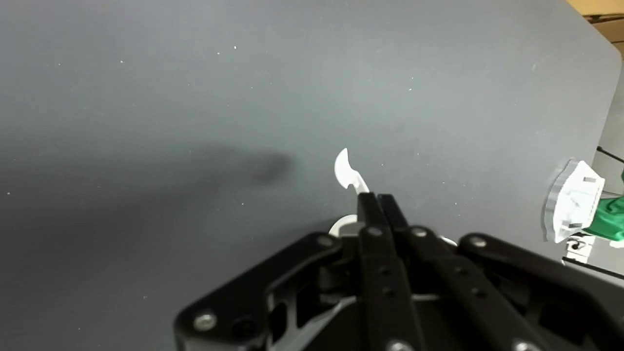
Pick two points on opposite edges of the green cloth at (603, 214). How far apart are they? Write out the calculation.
Actual size: about 15.5 cm
Endpoints: (603, 199), (603, 237)
Size in pixels = 237 - 199 = 38 px
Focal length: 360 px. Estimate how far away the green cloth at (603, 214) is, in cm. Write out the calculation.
Depth = focal length * actual size / size in pixels = 360 * 15.5 / 38 = 146.8 cm
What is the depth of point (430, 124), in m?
0.474
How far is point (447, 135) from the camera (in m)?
0.503
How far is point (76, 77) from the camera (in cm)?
23.8
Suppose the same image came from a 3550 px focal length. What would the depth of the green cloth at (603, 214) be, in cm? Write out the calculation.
Depth = focal length * actual size / size in pixels = 3550 * 15.5 / 38 = 1448.0 cm
